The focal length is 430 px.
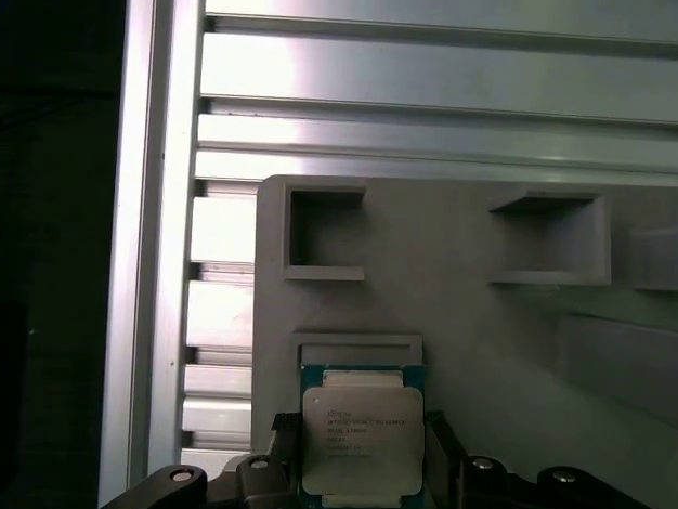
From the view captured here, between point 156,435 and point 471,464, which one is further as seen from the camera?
point 156,435

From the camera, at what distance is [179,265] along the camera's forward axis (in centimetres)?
20.3

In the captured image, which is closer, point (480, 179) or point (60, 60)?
point (480, 179)

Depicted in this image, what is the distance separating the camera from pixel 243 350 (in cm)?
20.3

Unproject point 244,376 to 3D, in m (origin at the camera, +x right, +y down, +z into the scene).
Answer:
(-0.045, 0.058, 0.203)

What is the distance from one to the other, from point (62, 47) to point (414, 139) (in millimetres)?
1174

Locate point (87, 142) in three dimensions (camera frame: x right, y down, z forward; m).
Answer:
(-0.612, -0.273, 1.036)

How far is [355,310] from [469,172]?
3.40 inches

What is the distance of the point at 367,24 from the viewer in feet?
0.69

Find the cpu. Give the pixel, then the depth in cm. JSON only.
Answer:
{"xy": [362, 435], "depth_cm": 14.8}

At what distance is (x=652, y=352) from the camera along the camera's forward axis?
14.3 centimetres

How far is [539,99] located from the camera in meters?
0.21

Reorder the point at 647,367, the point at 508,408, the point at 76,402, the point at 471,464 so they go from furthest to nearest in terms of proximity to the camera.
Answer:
the point at 76,402 > the point at 508,408 > the point at 647,367 > the point at 471,464

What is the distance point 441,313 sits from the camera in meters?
0.20

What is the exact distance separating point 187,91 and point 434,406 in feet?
0.62

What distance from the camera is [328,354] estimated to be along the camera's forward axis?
18.4 centimetres

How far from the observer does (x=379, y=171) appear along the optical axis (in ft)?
0.68

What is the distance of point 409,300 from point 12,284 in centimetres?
116.3
